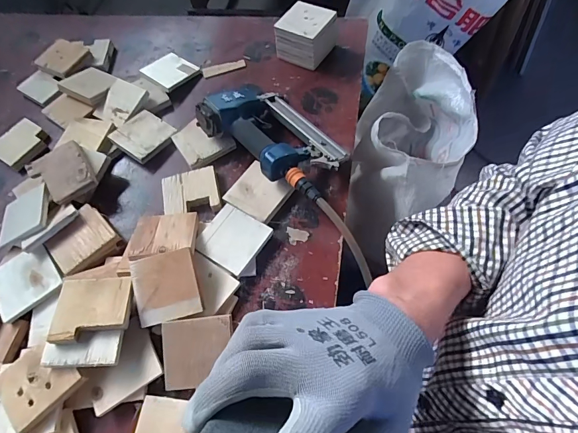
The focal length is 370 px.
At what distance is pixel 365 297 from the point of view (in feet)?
0.96

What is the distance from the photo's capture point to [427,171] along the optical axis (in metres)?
0.54

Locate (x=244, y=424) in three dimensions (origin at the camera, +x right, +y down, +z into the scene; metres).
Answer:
(-0.026, 0.122, 0.218)

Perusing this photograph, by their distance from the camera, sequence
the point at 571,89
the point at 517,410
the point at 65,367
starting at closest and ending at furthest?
the point at 517,410
the point at 65,367
the point at 571,89

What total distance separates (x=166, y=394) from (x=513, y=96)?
1.74 meters

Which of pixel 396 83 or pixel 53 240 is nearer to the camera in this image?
pixel 53 240

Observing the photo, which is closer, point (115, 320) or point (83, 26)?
point (115, 320)

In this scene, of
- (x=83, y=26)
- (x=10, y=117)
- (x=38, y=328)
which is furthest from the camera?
(x=83, y=26)

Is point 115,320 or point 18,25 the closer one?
point 115,320

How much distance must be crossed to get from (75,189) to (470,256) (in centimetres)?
57.1

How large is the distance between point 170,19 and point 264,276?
64.9 cm

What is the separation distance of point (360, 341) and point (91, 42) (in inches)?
33.57

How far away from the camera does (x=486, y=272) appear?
308 millimetres

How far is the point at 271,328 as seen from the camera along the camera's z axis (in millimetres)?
250

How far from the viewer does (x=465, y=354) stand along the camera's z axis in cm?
29.5

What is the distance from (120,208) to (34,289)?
0.17 meters

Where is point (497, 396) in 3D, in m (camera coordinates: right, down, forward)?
(0.146, 0.126, 0.259)

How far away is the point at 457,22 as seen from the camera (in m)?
1.01

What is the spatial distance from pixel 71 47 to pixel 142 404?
690 mm

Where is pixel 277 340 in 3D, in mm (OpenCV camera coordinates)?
(-7, 80, 239)

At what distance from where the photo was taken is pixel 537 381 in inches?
9.03

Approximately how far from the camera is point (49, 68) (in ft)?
2.44

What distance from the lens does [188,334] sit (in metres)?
0.48
